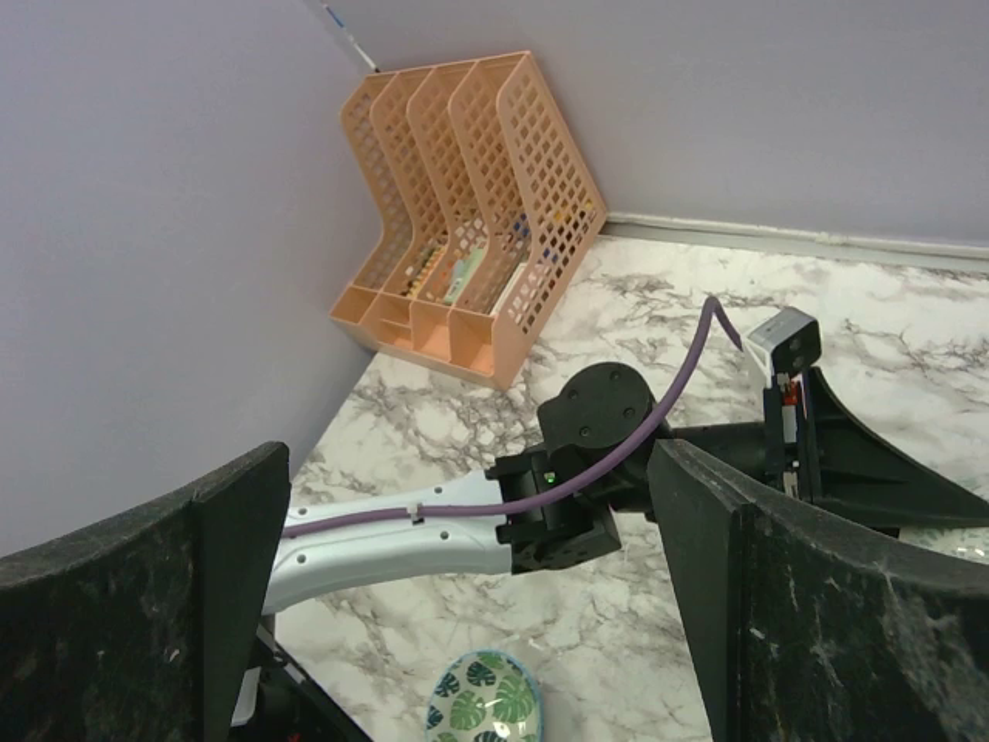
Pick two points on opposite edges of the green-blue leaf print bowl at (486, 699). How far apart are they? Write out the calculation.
Real size ~ 10.8 cm
Edge pixels: (431, 695), (540, 695)
Size in pixels = 540 - 431 = 109 px
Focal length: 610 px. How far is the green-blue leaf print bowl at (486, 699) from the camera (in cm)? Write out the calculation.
Depth = focal length * real size / size in pixels = 610 * 10.8 / 109 = 60.4 cm
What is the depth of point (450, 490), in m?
0.41
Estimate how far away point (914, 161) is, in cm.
57.7
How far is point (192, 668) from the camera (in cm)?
9.9
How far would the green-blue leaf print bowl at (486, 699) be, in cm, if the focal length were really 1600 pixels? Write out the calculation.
Depth = focal length * real size / size in pixels = 1600 * 10.8 / 109 = 158.5 cm
